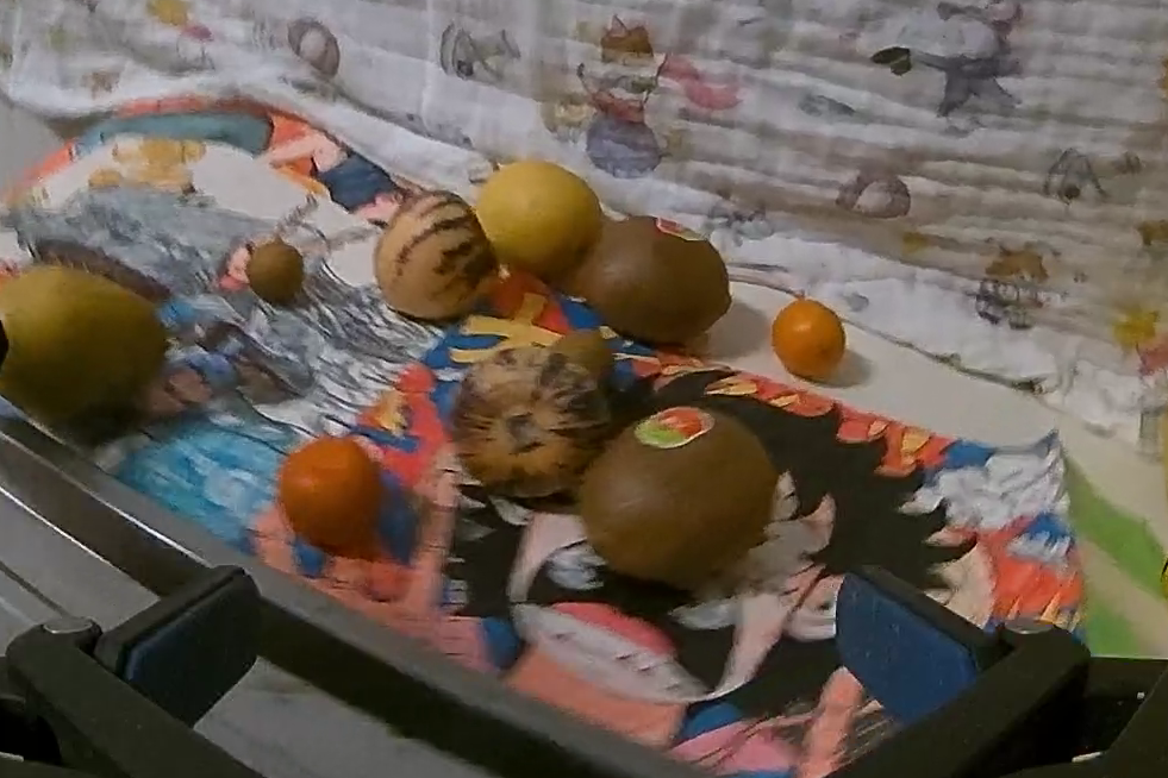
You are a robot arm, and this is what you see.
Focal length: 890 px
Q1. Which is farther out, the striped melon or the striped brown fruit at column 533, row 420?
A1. I think the striped melon.

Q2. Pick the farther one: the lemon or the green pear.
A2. The lemon is the farther one.

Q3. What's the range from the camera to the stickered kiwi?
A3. Maybe 26.0 centimetres.

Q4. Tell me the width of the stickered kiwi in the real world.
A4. Close to 5.6 centimetres.

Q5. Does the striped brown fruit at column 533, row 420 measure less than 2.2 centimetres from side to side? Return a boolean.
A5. false

